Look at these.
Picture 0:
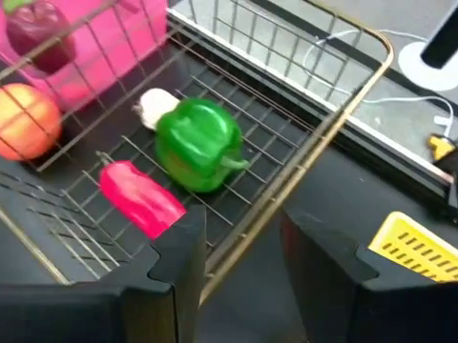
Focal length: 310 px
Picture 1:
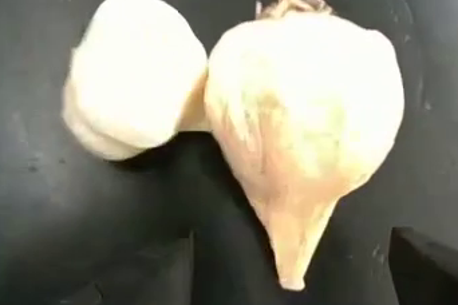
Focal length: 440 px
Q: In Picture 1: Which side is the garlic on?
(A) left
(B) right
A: (B) right
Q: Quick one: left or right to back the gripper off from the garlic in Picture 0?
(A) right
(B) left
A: (A) right
